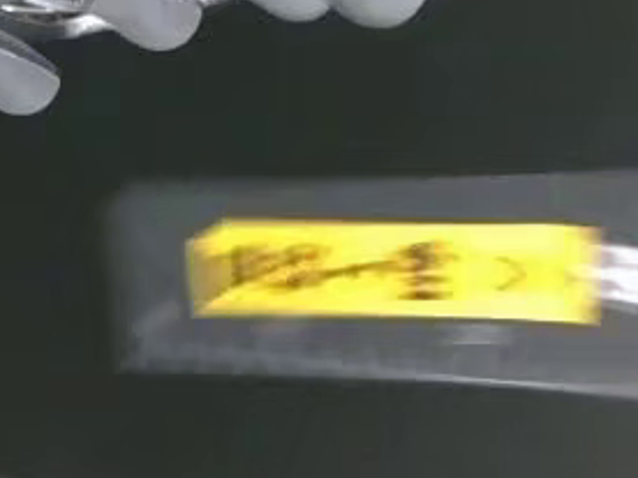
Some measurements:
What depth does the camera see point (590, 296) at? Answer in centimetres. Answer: 20.3 cm or so.
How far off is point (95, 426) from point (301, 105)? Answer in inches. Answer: It's about 4.1 in.
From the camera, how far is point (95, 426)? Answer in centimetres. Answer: Roughly 26.2 cm.
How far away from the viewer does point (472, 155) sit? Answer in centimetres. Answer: 20.7 cm, roughly.
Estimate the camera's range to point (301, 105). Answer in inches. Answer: 8.7 in, roughly.
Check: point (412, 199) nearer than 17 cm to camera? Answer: no
